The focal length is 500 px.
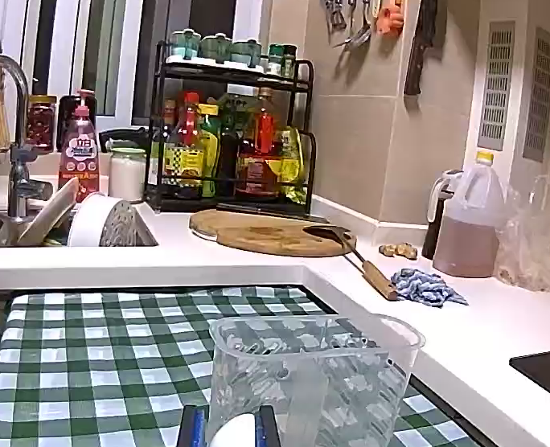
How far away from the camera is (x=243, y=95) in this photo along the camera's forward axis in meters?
1.291

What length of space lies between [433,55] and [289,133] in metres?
0.426

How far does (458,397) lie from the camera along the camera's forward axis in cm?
48.9

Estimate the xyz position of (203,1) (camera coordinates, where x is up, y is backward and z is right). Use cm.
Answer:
(65.0, -132.4, -19.3)

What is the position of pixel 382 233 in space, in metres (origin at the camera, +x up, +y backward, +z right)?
(-0.018, -1.035, 0.227)

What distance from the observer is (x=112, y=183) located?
3.915 ft

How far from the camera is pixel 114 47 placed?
4.157 ft

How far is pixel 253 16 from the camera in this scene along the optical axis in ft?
4.500

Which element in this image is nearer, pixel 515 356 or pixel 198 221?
pixel 515 356

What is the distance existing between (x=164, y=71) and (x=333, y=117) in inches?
16.65

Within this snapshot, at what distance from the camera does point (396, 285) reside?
0.748 metres

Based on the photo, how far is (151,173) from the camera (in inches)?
47.64

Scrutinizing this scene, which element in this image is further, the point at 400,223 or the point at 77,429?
the point at 400,223

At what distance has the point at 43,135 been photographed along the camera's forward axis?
3.793 feet

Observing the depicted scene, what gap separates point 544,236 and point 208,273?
25.88 inches

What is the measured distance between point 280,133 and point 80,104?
505mm

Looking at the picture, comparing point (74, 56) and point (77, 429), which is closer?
point (77, 429)

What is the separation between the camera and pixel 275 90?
1.318m

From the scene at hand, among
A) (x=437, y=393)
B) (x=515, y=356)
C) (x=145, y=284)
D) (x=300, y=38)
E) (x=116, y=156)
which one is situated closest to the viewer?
(x=437, y=393)

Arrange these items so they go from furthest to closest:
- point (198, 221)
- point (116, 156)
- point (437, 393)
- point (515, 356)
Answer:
point (116, 156) > point (198, 221) > point (515, 356) > point (437, 393)

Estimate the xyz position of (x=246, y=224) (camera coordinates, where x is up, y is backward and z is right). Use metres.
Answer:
(-0.002, -1.014, -0.058)

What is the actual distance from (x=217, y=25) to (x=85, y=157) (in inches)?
21.82

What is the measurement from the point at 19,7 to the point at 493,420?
1.422 metres
